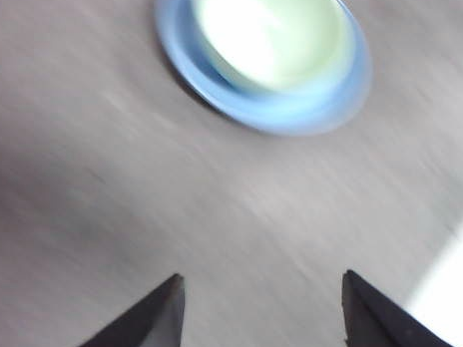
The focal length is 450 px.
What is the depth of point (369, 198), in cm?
42.4
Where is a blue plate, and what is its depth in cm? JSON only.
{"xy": [322, 107], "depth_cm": 43.6}
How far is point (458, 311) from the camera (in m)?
0.411
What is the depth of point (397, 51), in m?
0.511
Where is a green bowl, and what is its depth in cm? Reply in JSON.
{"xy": [273, 27], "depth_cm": 45.7}
